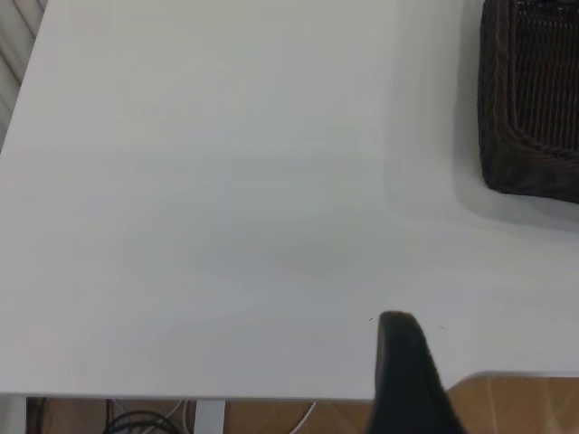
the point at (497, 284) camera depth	496 mm
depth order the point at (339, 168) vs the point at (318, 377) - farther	The point at (339, 168)
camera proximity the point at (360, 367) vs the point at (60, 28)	The point at (360, 367)
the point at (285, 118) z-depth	574 mm
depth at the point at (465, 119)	575 mm
